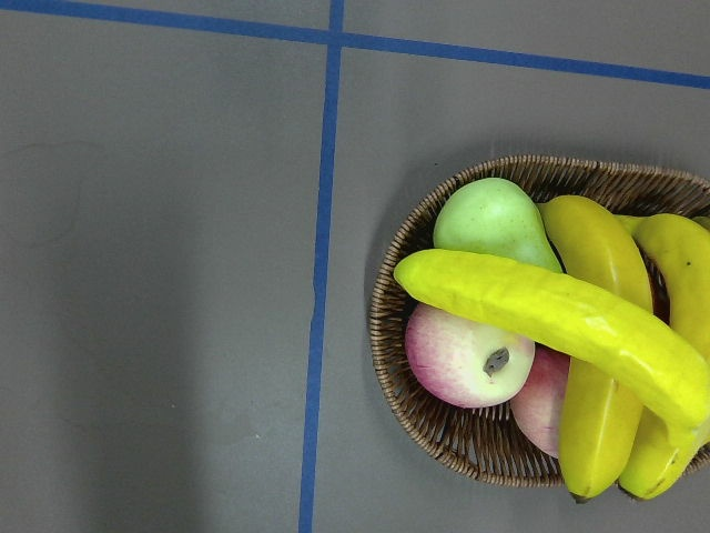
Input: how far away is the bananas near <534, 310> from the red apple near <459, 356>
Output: Approximately 6.3 cm.
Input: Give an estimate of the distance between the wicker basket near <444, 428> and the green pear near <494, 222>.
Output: Straight line: 15.4 cm.
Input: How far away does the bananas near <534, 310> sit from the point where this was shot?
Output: 26.8 cm or so.
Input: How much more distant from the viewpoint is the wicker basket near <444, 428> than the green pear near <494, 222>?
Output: Depth difference is 5.2 cm.
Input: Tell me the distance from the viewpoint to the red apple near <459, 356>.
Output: About 31.3 cm from the camera.
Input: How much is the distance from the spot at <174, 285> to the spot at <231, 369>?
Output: Just about 7.2 cm.
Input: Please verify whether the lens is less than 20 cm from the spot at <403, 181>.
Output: nope
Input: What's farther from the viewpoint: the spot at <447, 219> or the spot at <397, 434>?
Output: The spot at <397, 434> is farther.
